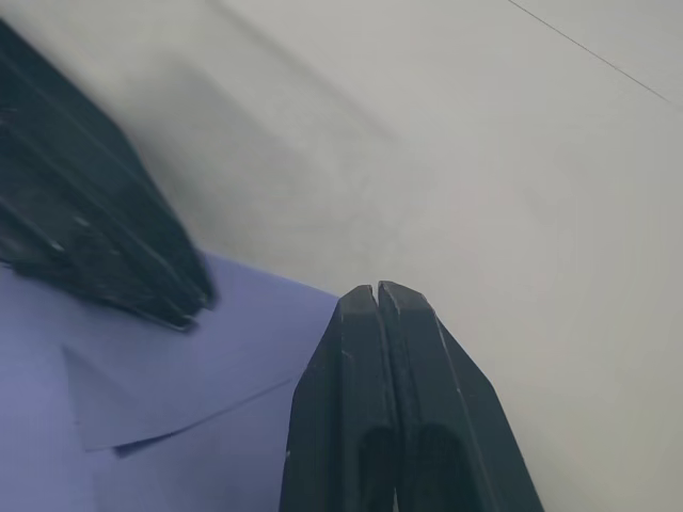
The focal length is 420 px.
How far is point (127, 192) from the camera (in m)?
0.08
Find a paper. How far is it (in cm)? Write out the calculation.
Pixel: (145, 381)
Edges: (70, 389), (330, 294)
Span in the image = sqrt((330 - 70)^2 + (389 - 294)^2) = 277 px
True span ≈ 6.1 cm
Distance = focal length * true span / span in the image = 420 * 6.1 / 277 = 9.2 cm
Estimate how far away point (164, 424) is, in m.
0.09
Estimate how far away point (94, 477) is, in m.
0.08
